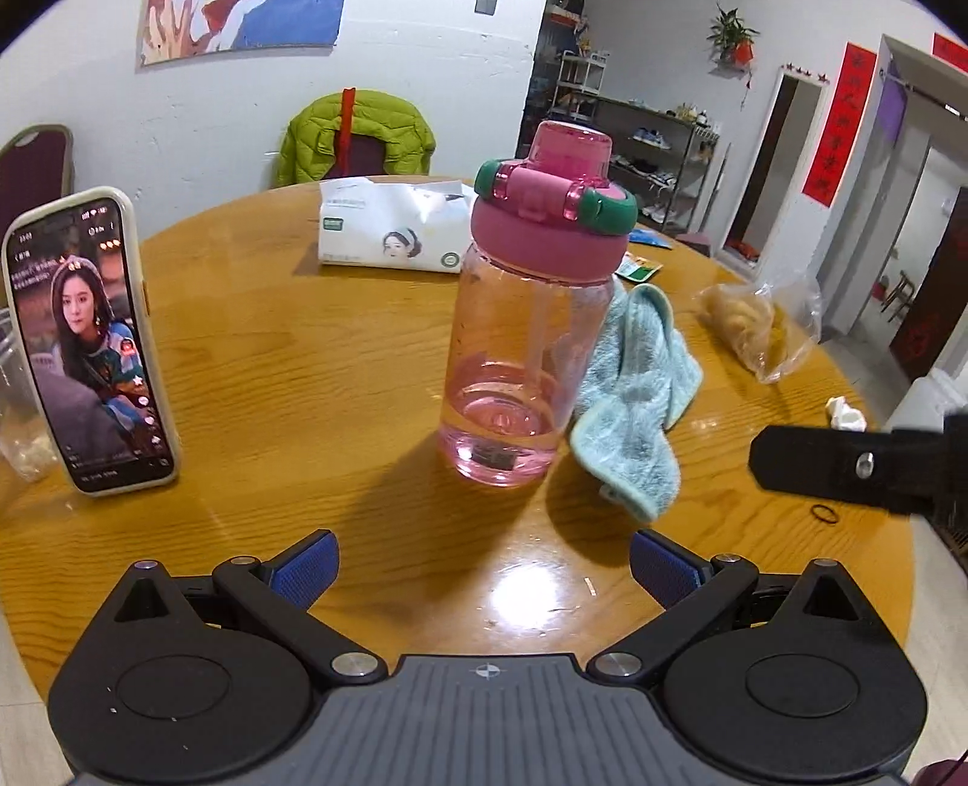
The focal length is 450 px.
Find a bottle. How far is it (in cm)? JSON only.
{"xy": [549, 219], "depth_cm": 14.9}
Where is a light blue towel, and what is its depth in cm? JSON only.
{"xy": [643, 378], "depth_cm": 27.1}
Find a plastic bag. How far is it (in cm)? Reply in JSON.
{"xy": [768, 323], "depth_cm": 35.9}
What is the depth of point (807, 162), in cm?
175.9
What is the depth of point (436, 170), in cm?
158.3
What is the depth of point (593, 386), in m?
0.293
